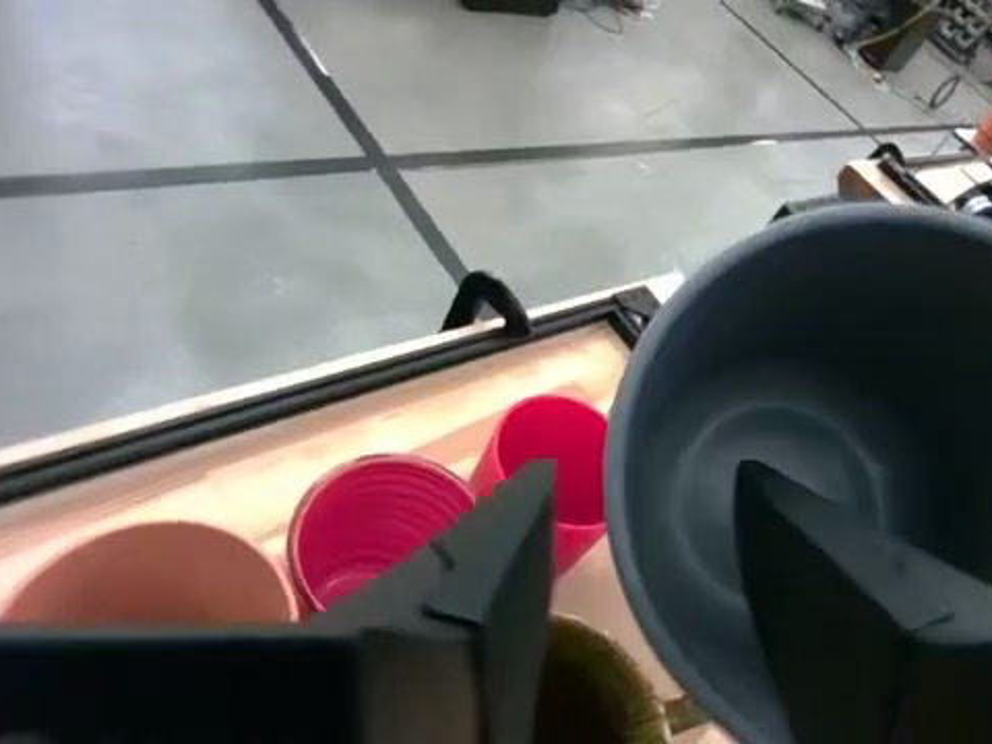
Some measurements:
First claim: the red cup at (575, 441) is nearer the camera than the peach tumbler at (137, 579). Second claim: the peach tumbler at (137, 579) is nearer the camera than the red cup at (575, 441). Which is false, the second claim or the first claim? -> the first claim
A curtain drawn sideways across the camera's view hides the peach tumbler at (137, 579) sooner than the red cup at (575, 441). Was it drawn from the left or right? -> left
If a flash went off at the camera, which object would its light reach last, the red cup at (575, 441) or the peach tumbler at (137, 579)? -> the red cup
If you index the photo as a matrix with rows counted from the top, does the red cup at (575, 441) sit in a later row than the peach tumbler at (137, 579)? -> no
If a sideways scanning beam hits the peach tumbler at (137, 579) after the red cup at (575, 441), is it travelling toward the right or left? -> left
